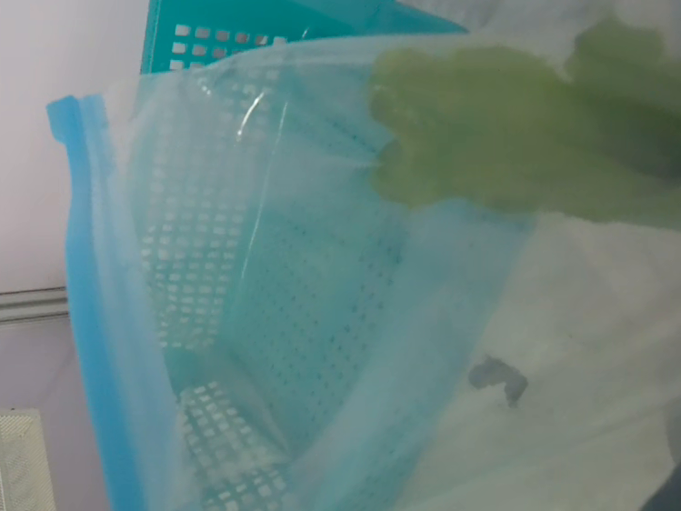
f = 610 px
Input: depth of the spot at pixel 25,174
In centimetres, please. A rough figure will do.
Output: ~54cm.
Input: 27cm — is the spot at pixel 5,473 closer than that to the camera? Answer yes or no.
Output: No.
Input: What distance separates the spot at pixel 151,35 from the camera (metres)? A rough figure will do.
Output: ~0.36m.
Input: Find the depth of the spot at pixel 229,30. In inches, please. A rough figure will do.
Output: ~13in.
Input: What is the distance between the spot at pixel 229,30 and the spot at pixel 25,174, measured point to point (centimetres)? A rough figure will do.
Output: ~32cm.
